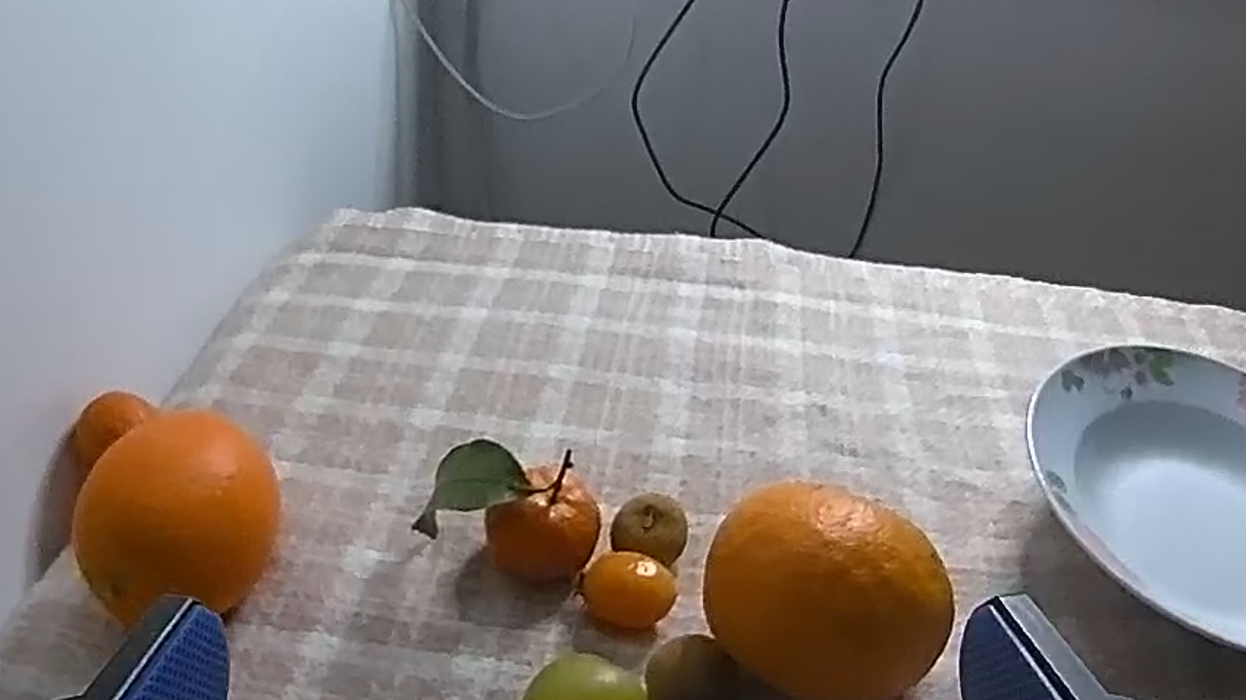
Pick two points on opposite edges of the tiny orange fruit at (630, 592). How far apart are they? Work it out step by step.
Physical size ≈ 2.9 cm
Endpoints: (583, 577), (672, 606)
Size in pixels = √((672 − 583)² + (606 − 577)²) = 94 px
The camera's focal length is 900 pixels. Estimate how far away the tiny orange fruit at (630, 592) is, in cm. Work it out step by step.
Distance from the camera = focal length × physical size / size in pixels = 900 × 2.9 / 94 = 27.8 cm
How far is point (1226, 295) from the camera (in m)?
0.74
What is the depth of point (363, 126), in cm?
60.4
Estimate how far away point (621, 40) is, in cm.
68.9
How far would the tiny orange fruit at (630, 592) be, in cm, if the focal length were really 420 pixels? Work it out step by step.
Distance from the camera = focal length × physical size / size in pixels = 420 × 2.9 / 94 = 13.0 cm
